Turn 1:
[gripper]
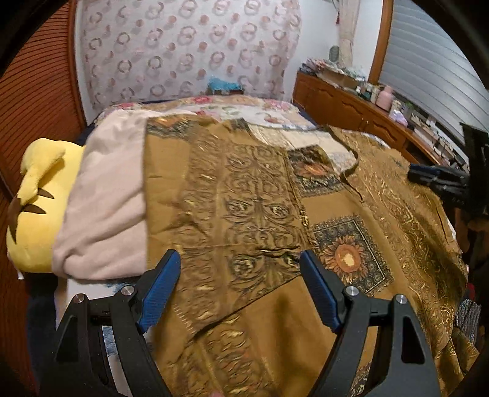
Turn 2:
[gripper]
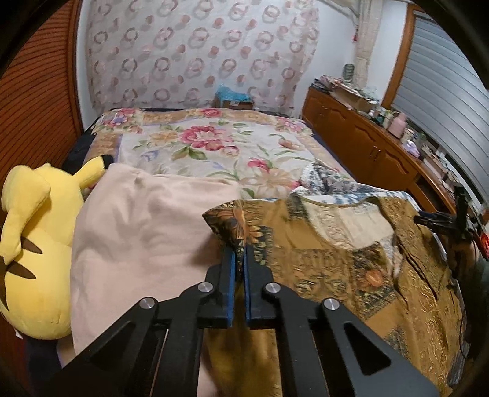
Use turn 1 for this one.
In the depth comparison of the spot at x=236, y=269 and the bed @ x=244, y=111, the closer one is the spot at x=236, y=269.
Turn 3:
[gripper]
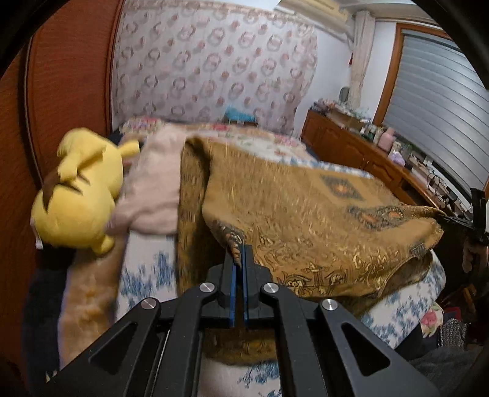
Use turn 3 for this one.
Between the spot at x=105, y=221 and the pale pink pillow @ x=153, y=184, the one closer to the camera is the pale pink pillow @ x=153, y=184.
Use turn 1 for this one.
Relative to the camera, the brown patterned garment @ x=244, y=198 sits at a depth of 18.8 centimeters.
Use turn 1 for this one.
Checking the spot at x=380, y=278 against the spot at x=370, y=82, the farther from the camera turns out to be the spot at x=370, y=82.
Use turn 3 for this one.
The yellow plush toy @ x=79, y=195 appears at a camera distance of 31.4 centimeters.
